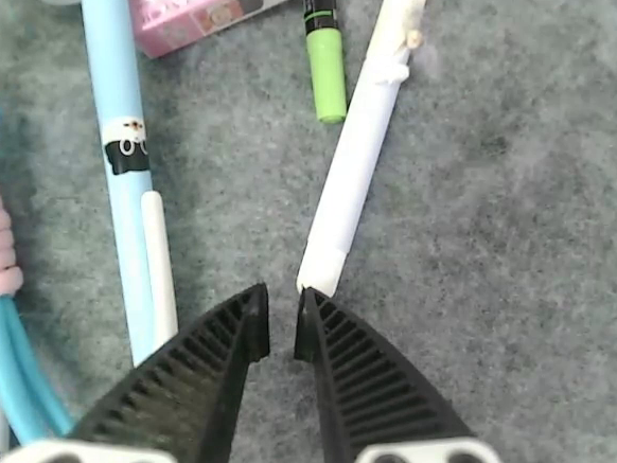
Let me know whether pixel (53, 160) is farther from the camera than 0.057 m.
A) No
B) Yes
Answer:
B) Yes
Let me know whether the white stick at pixel (357, 174) is farther from the camera than 0.05 m.
A) No
B) Yes
Answer:
B) Yes
Let me know whether pixel (548, 249) is farther from the camera than 0.31 m.
A) No
B) Yes
Answer:
A) No
Let me know whether the blue pen at pixel (124, 130) is farther from the camera than 0.083 m.
A) No
B) Yes
Answer:
B) Yes
Let me know whether pixel (391, 458) is farther from the camera than 0.2 m.
A) No
B) Yes
Answer:
A) No
Let me know whether pixel (423, 339) is farther from the camera than 0.057 m.
A) Yes
B) No
Answer:
A) Yes
